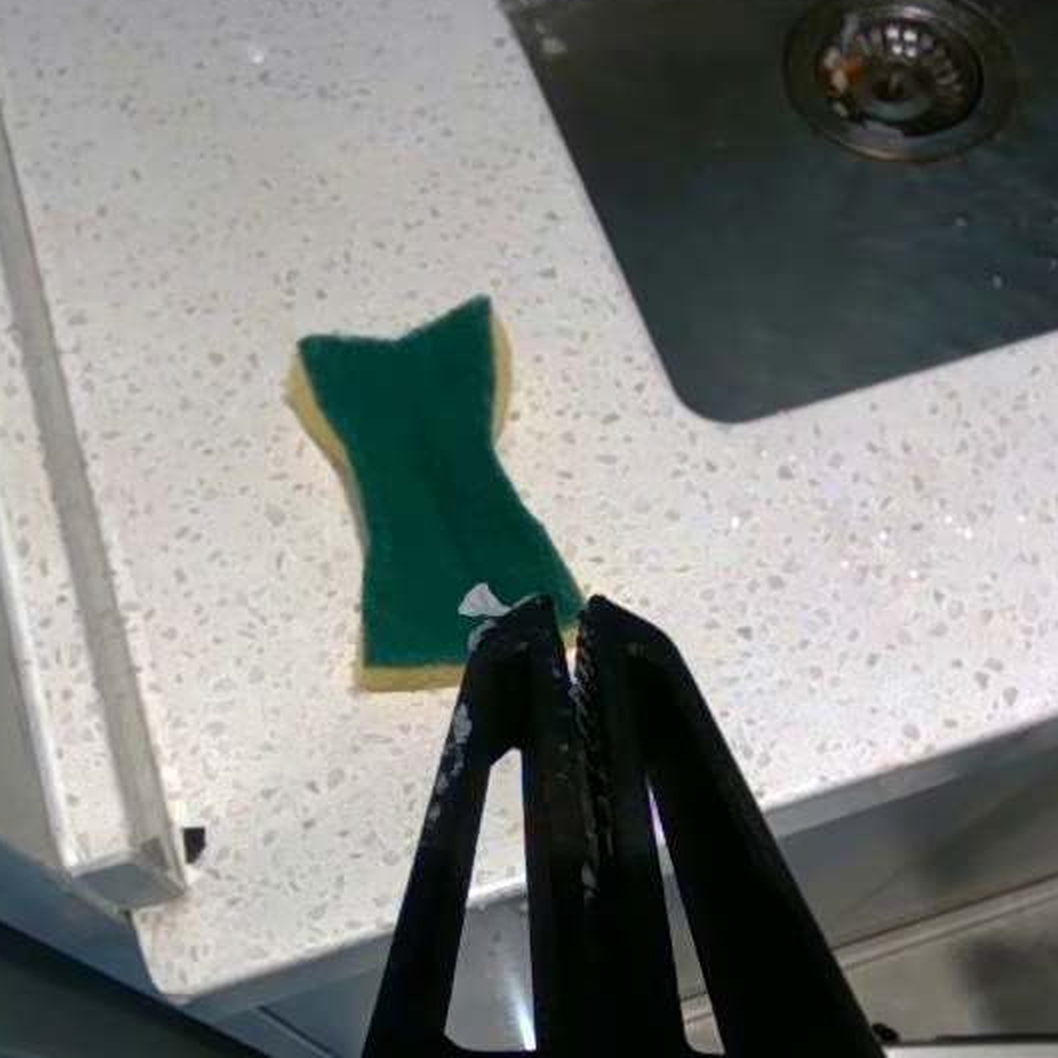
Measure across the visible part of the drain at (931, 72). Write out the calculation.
Real size ≈ 11.7 cm
Edges: (785, 72), (1013, 72)
Apparent size = 1013 − 785 = 228 px
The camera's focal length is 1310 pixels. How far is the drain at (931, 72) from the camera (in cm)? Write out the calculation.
Distance from the camera = focal length × real size / apparent size = 1310 × 11.7 / 228 = 67.2 cm
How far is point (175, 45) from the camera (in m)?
0.40
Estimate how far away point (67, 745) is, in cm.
27.7
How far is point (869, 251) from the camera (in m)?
0.63
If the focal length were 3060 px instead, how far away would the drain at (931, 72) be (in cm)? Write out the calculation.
Distance from the camera = focal length × real size / apparent size = 3060 × 11.7 / 228 = 157.0 cm
